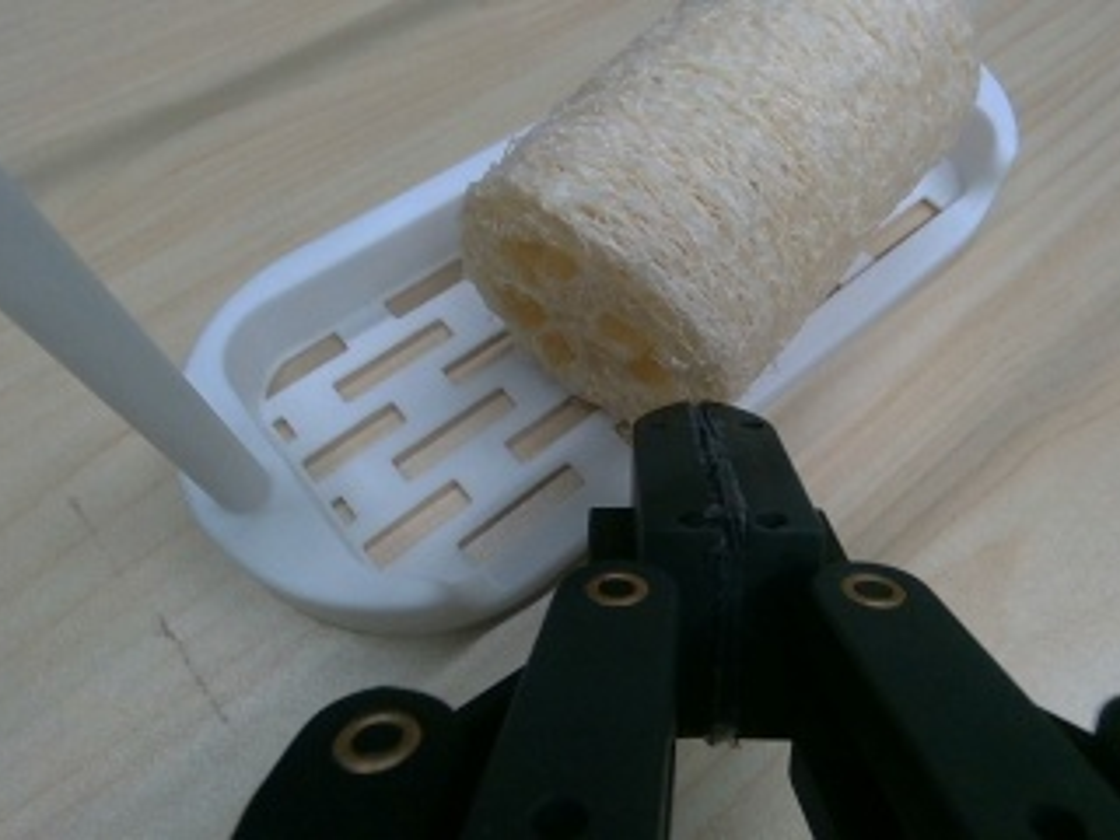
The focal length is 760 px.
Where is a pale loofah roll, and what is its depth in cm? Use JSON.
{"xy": [670, 218], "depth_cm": 9.8}
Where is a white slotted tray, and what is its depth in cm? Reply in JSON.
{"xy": [414, 526], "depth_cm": 11.9}
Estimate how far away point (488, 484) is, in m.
0.122
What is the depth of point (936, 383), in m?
0.139
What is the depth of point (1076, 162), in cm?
16.9
